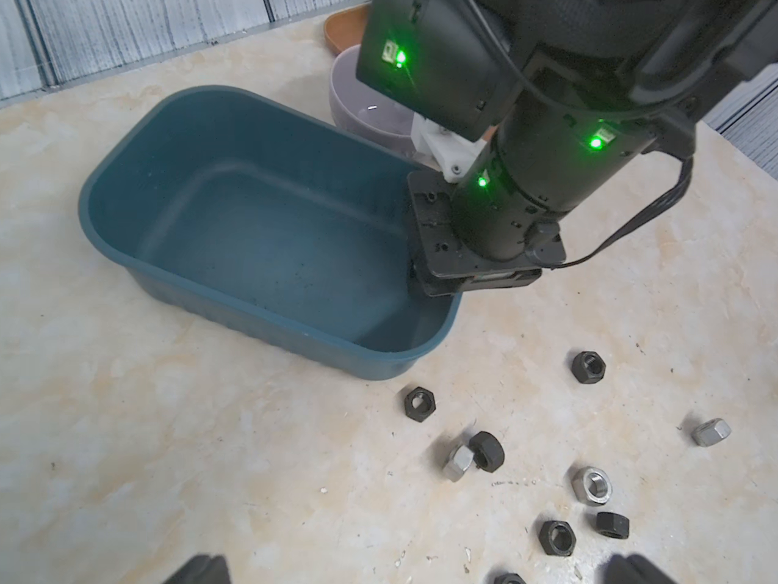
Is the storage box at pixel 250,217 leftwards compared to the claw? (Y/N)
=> Y
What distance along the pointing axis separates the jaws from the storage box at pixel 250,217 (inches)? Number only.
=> 10.9
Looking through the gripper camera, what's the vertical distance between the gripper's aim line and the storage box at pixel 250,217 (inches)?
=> up: 0.6
